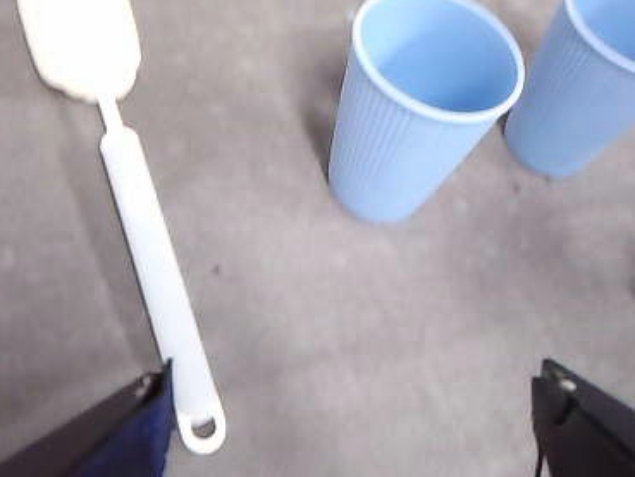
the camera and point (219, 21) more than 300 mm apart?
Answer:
Yep.
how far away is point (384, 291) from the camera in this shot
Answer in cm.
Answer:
41.1 cm.
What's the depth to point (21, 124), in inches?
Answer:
16.5 in.
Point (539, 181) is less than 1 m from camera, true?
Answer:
Yep.
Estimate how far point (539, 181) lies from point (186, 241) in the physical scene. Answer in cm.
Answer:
22.4 cm.
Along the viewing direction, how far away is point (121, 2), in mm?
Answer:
428 mm.
